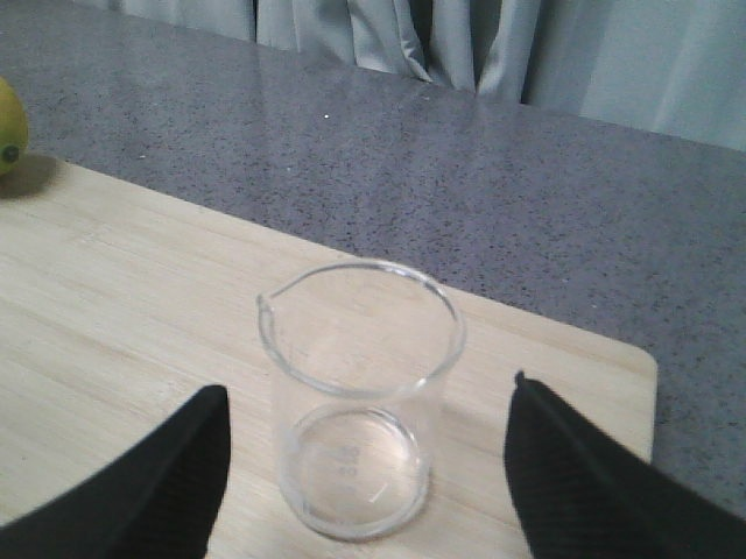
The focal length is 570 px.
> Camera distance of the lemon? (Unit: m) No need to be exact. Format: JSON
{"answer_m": 0.27}
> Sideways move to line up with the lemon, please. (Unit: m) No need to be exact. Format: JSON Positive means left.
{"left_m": 0.17}
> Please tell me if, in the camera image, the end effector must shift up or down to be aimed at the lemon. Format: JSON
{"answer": "up"}
